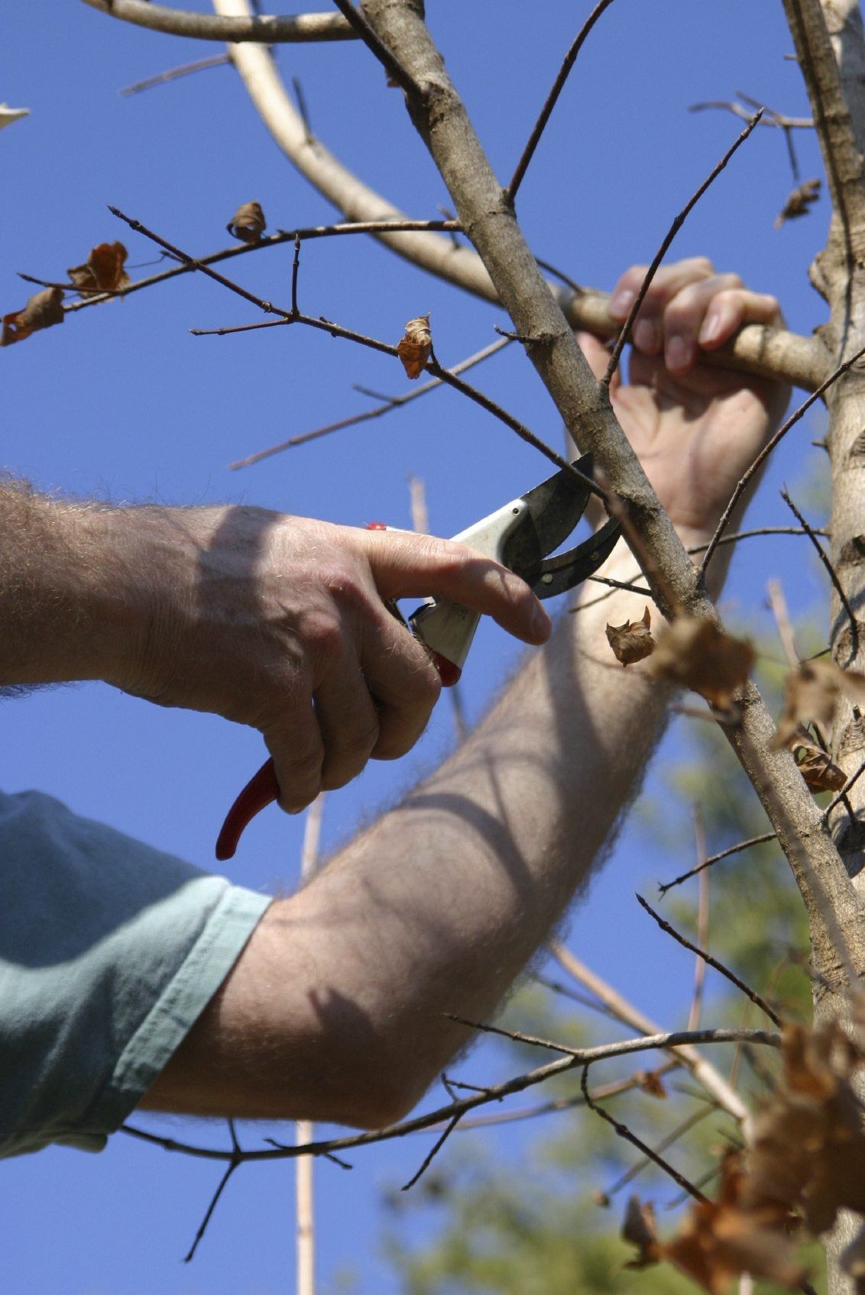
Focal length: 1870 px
Which has the larger distance to the camera, the red handle near 266,773 or the point at 302,1032? Answer: the point at 302,1032
which one closer to camera, the point at 687,652 or the point at 42,527? Answer: the point at 687,652
depth from camera for the metal blade near 548,517 Answer: approx. 73.2 centimetres
What is the depth value of the point at 67,980? Answer: approx. 80.5 centimetres
For the log: distance between the metal blade near 548,517 and the red handle near 266,773? Answer: approx. 14.9 centimetres
